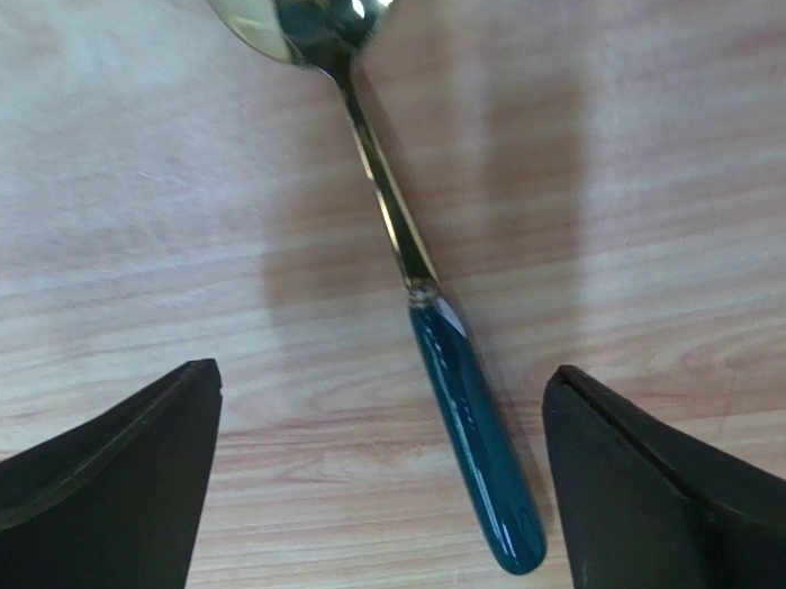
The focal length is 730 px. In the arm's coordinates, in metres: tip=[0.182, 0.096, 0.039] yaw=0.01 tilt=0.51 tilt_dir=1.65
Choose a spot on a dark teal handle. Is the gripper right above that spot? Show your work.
Dark teal handle: at (478, 443)
Spot straight below the gripper: (383, 322)
Offset right in the picture ≈ 0.023 m
Offset up in the picture ≈ -0.027 m
Picture right, in the arm's axes = (cos(yaw), sin(yaw)) = (cos(0.01), sin(0.01)) = (1.000, 0.010)
Picture up, in the arm's axes = (-sin(yaw), cos(yaw)) = (-0.010, 1.000)
Move = offset right × picture right + offset up × picture up = 0.023 × (1.000, 0.010) + (-0.027) × (-0.010, 1.000) = (0.023, -0.027) m
Goal = tip + move = (0.182, 0.096) + (0.023, -0.027) = (0.205, 0.069) m
Distance to move = √(0.023² + (-0.027)²) = 0.035 m
Lined up (within 0.02 m)? 0.035 ≥ 0.02, so no
